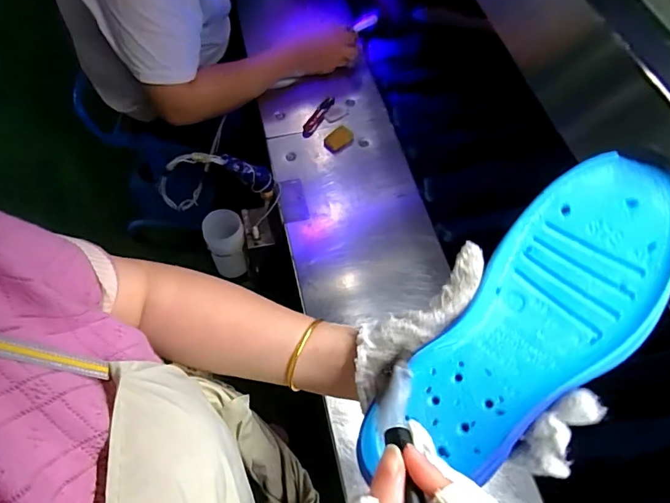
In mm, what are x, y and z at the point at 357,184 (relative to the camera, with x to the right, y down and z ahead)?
(38, -119, 870)

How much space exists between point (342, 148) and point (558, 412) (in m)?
0.686

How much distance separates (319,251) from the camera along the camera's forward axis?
0.783m

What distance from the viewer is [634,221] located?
314 mm

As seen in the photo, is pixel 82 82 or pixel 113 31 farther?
pixel 82 82

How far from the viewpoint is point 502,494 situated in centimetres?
60.7

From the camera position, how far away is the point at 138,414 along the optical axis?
0.232m

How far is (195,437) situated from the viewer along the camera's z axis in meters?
0.251

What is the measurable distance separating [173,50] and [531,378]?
0.735 meters

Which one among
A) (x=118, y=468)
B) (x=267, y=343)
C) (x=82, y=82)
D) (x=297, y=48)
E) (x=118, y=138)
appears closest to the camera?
(x=118, y=468)

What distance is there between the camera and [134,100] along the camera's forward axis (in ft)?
3.358

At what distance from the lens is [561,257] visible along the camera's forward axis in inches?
12.80

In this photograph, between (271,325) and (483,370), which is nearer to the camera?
(483,370)

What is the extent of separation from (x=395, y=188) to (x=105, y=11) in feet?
1.821

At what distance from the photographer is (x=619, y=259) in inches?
12.33

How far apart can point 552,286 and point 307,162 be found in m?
0.621

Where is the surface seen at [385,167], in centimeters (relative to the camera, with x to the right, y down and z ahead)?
(9.0, -15.3, 89.4)

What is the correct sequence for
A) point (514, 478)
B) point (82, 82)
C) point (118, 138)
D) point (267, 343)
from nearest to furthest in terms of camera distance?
point (267, 343) → point (514, 478) → point (82, 82) → point (118, 138)

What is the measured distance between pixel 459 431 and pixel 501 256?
11.8 centimetres

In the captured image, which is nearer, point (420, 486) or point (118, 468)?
point (118, 468)

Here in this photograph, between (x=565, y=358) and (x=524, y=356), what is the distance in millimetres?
22

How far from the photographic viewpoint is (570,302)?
1.037 feet

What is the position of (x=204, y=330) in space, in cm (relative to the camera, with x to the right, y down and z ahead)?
(-10.2, 6.2, 36.2)
